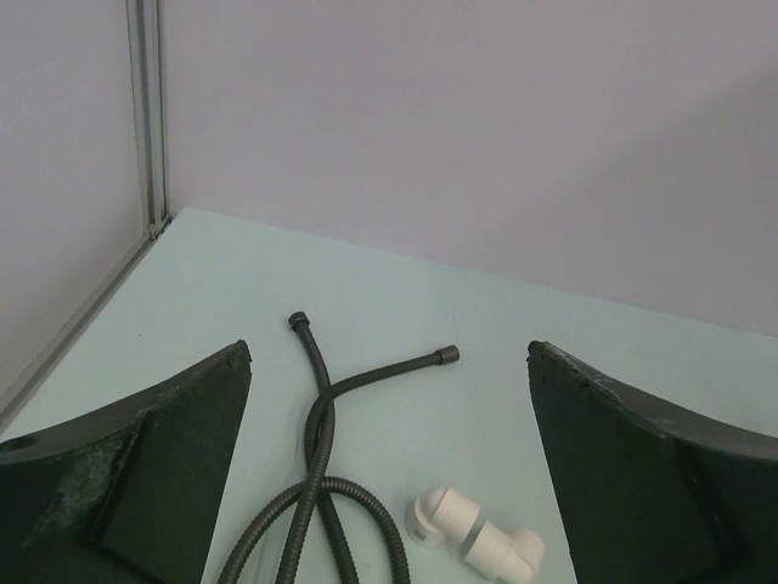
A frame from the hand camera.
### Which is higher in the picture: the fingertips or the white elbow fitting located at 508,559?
the fingertips

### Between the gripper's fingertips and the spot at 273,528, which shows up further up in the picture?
the gripper's fingertips

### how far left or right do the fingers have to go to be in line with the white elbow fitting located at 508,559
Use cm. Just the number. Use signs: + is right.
+9.7

